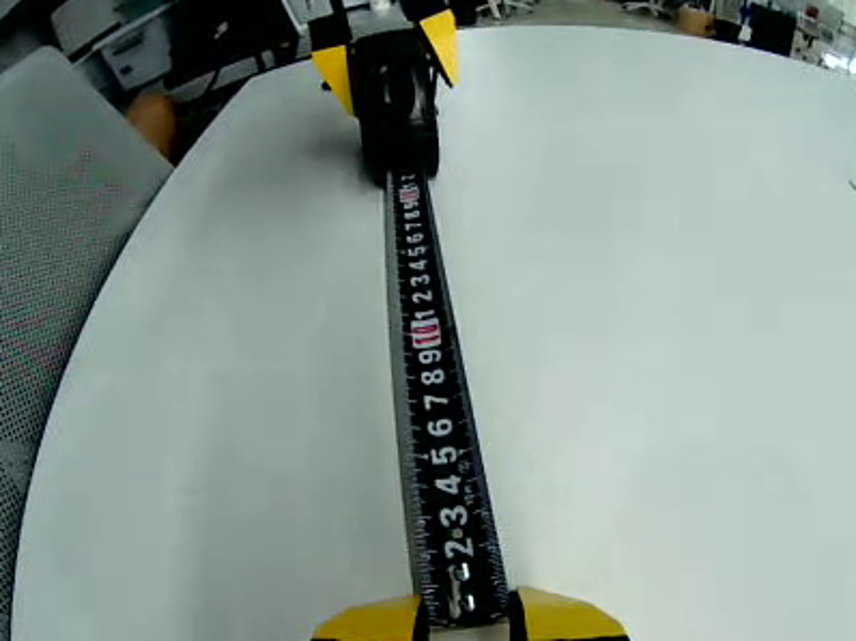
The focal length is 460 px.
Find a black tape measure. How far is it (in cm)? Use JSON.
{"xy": [454, 547], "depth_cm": 11.9}
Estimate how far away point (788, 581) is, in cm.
11.5
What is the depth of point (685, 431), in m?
0.151
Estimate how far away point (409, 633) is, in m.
0.083
